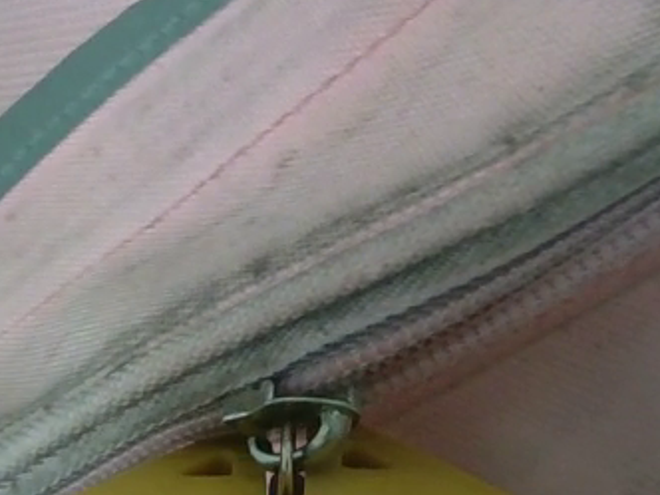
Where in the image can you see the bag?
(311,46)

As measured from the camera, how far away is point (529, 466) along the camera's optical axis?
0.153 meters

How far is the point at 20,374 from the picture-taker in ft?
0.444

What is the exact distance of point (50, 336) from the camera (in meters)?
0.133

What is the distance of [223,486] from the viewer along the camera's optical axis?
0.077 m

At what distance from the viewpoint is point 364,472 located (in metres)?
0.081

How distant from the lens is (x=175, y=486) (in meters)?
0.077

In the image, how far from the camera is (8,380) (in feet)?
0.446

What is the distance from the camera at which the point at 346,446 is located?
86 mm

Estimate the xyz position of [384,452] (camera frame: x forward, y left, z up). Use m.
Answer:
(0.084, -0.006, -0.021)
